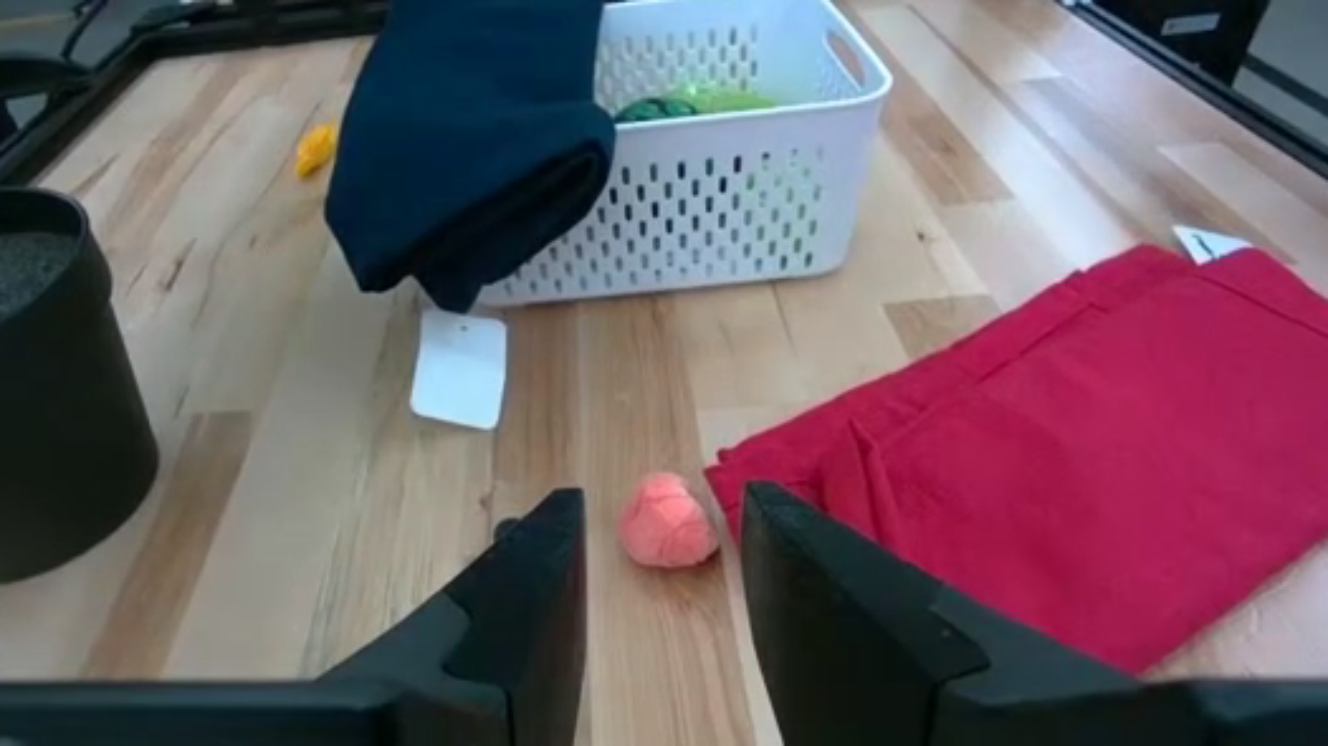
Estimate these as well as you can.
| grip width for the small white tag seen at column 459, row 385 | 35 mm |
